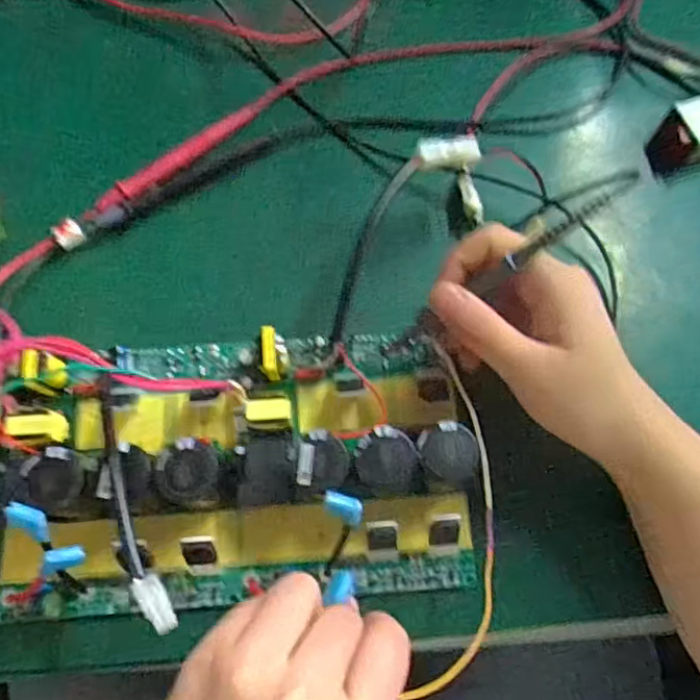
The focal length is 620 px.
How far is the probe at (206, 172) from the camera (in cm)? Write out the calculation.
Edges: (94, 229), (311, 125)
Real span ≈ 15.1 cm
Span in the image = sqrt((311 - 94)^2 + (229 - 125)^2) = 241 px
Distance = focal length * real span / span in the image = 620 * 15.1 / 241 = 38.8 cm
